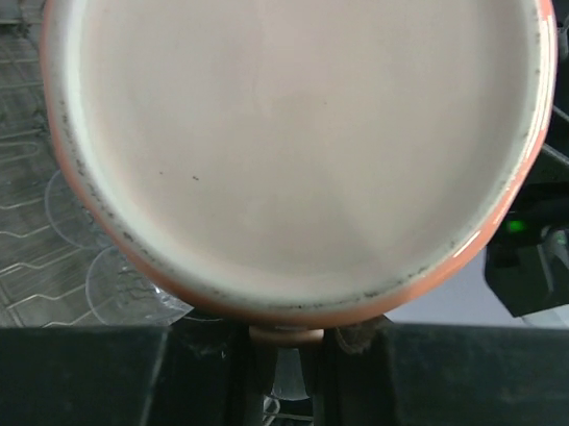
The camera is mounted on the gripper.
Input: From the camera, how far is the spot at (484, 305) (centimetres)? Number only.
Output: 73.3
Input: What's the distance from my viewpoint to the spot at (419, 180) (centimetres)? Number only.
Output: 7.1
Input: Camera-to-spot at (445, 148) range (centimetres)? Number only.
Output: 7.2
Input: Looking at this photo, what's the depth of the spot at (355, 103) (centimetres)? Number only.
Output: 7.1
Input: Find the depth of the spot at (479, 164). Use centimetres. Number only.
Output: 7.1
